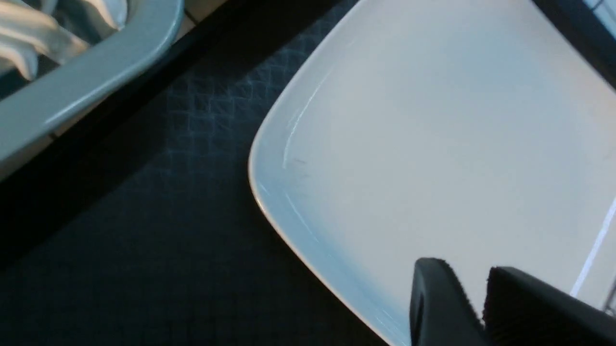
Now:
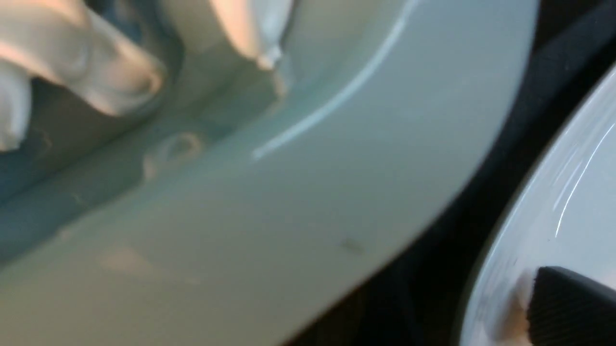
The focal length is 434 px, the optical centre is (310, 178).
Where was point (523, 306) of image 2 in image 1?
on the gripper
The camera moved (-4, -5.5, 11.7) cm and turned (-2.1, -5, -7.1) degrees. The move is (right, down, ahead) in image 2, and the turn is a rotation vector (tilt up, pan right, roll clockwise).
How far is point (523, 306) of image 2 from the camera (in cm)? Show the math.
Match in image 1: it moves with the camera, so can't triangulate
Depth ≈ 11.9 cm
